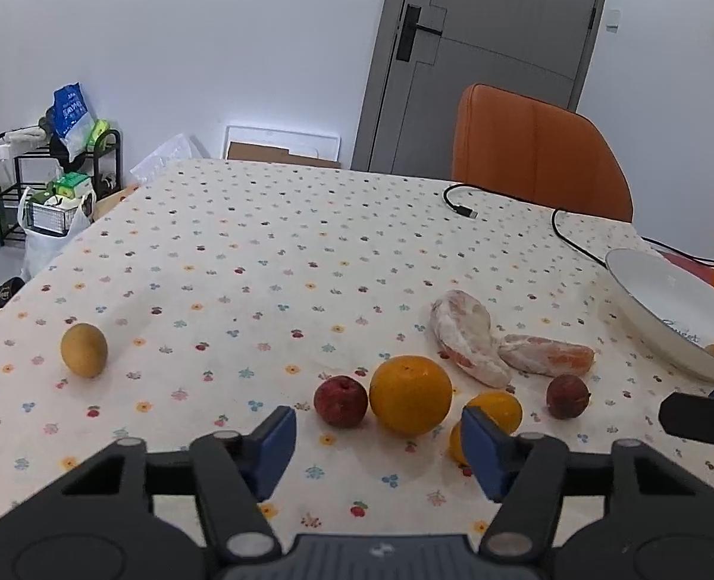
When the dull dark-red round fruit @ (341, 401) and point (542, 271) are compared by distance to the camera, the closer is the dull dark-red round fruit @ (341, 401).
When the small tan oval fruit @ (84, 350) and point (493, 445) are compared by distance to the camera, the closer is point (493, 445).
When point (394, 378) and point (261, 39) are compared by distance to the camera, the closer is point (394, 378).
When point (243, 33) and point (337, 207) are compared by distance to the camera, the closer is point (337, 207).
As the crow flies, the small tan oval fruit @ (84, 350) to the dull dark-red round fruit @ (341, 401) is 13.3 cm.
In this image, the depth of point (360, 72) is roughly 161.1 cm.
